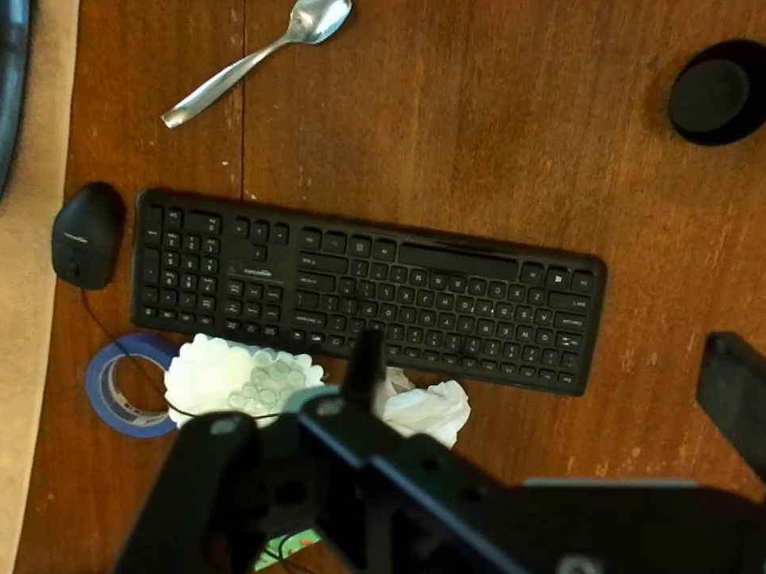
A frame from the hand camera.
What is the longest dimension of the mouse?

4.2 inches

Find the real distance, not the image one, between the mouse at pixel [84, 234] and the black keyboard at pixel [414, 298].

12.5 inches

What distance is there between the spoon at pixel [234, 76] and the white scalloped bowl at pixel [211, 370]?

10.8 inches

Estimate the camera's range to the spoon.

20.8 inches

